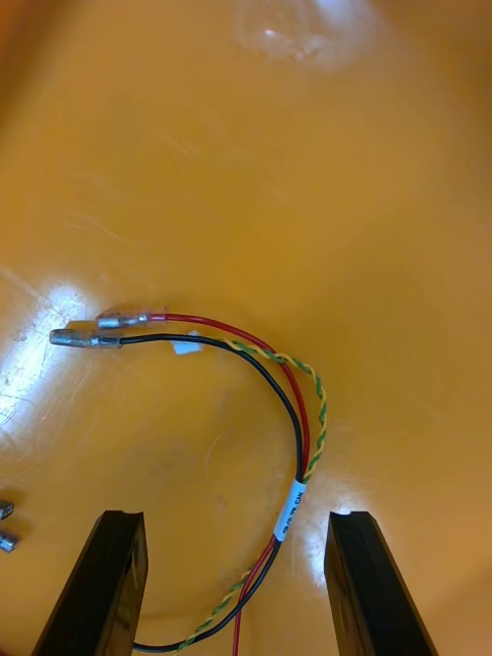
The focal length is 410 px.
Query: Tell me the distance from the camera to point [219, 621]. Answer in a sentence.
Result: It's about 15.6 cm away.
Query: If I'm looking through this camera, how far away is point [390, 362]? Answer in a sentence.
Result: It's 12.6 cm away.
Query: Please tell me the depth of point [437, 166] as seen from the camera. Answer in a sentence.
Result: That's 11.1 cm.
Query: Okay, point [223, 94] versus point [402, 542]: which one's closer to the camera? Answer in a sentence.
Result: That would be point [223, 94].
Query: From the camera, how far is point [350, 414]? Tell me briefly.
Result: Roughly 13.1 cm.
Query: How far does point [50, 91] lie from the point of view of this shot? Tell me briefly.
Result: Close to 11.0 cm.
